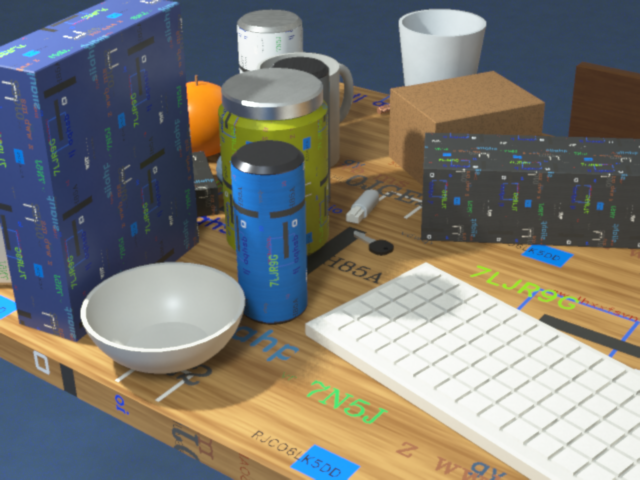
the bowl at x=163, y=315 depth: 797 mm
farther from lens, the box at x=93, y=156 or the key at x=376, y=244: The key
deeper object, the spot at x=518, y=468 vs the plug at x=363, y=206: The plug at x=363, y=206
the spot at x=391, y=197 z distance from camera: 980 mm
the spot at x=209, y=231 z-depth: 927 mm
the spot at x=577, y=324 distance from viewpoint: 793 mm
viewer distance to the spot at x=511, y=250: 891 mm
